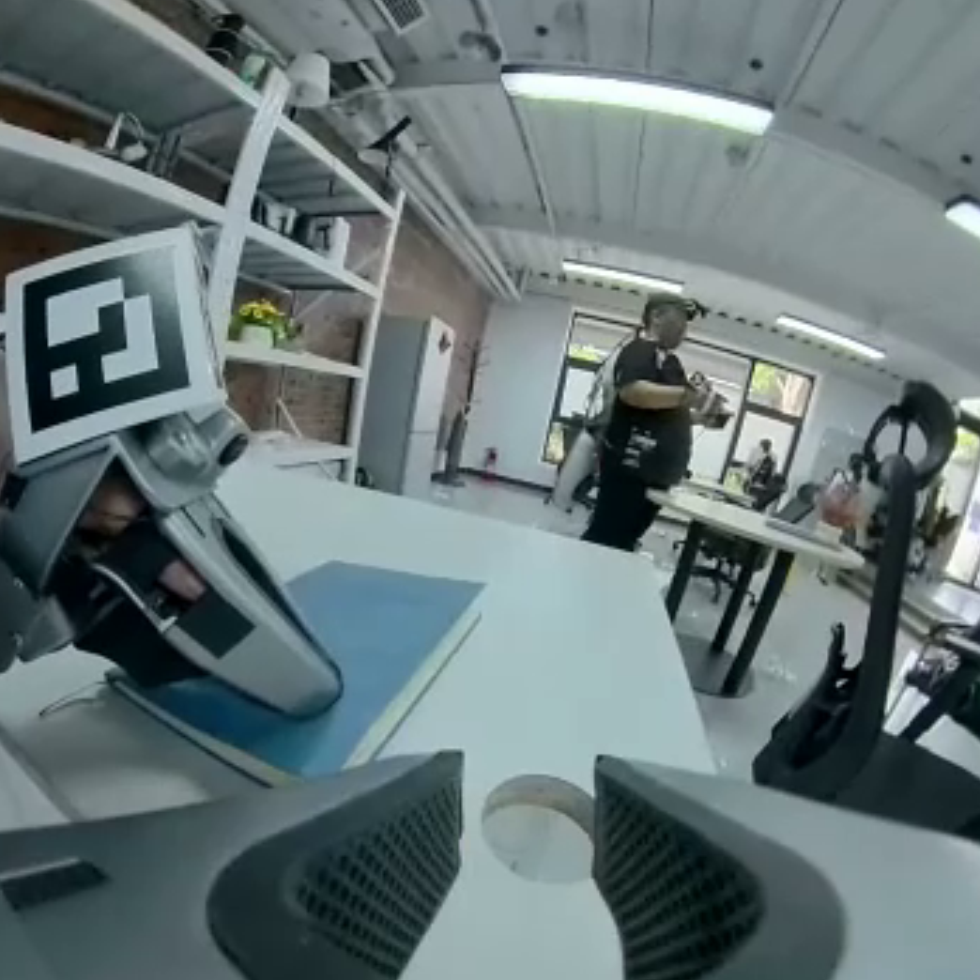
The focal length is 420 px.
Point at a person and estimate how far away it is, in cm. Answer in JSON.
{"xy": [640, 437], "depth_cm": 179.5}
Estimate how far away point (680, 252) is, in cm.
312.4
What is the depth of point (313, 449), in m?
1.858
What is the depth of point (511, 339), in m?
5.021
